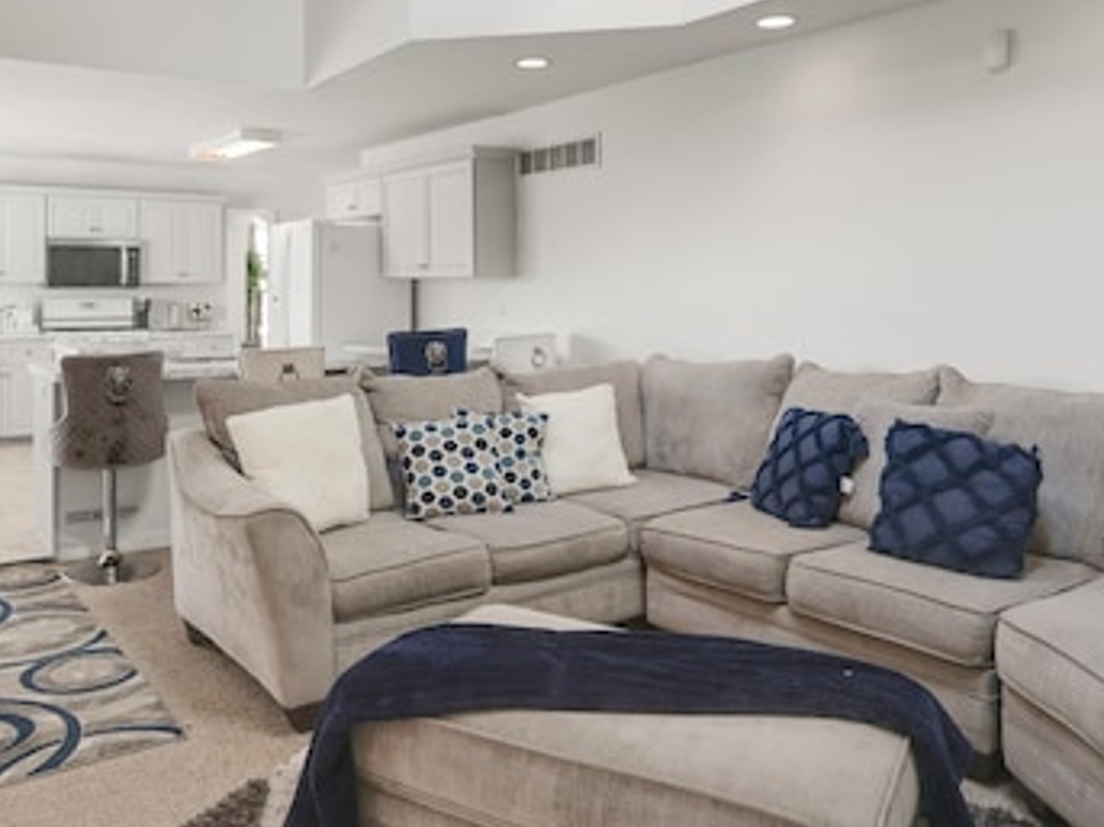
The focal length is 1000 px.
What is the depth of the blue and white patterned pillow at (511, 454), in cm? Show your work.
Edge pixels: (514, 410), (514, 509)
Actual size ≈ 37.0 cm
Size in pixels = 509 − 410 = 99 px
Depth = focal length × actual size ÷ size in pixels = 1000 × 37.0 ÷ 99 = 373.7 cm
